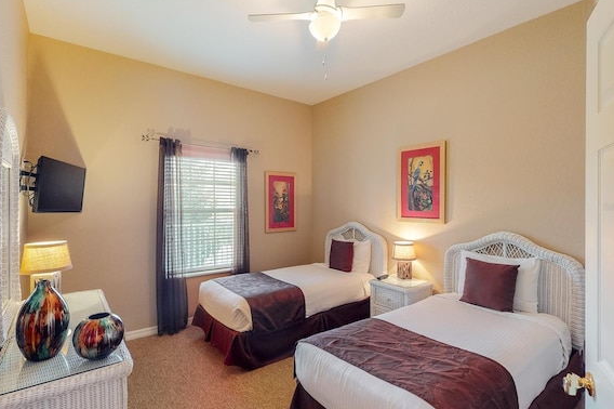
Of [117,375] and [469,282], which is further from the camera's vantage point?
[469,282]

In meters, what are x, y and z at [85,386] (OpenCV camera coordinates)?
(-0.94, 0.77, 1.27)

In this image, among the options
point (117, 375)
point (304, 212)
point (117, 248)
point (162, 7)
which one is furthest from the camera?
point (304, 212)

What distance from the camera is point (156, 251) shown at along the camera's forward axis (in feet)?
11.5

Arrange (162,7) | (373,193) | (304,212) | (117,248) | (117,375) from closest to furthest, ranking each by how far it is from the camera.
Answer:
(117,375), (162,7), (117,248), (373,193), (304,212)

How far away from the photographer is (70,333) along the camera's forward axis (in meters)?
1.78

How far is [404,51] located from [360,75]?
70cm

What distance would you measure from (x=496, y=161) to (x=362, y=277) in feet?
6.09

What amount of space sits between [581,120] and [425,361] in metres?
2.24

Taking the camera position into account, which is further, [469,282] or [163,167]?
[163,167]

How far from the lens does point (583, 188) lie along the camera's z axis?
2.48 metres

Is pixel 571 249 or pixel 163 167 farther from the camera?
pixel 163 167

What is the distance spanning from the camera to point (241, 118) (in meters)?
4.21

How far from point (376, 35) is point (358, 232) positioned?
2337 millimetres

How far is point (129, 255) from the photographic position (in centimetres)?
337

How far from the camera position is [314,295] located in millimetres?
3228

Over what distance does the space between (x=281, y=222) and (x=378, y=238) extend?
147 cm

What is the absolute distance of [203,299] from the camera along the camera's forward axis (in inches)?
128

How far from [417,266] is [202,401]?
8.30 ft

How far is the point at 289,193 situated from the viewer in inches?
185

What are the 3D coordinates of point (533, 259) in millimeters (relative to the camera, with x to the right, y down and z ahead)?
(1867, 453, 2632)

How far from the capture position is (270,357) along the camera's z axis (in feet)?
9.66

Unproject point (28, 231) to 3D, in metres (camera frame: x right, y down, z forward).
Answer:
(-2.64, 0.25, 2.84)
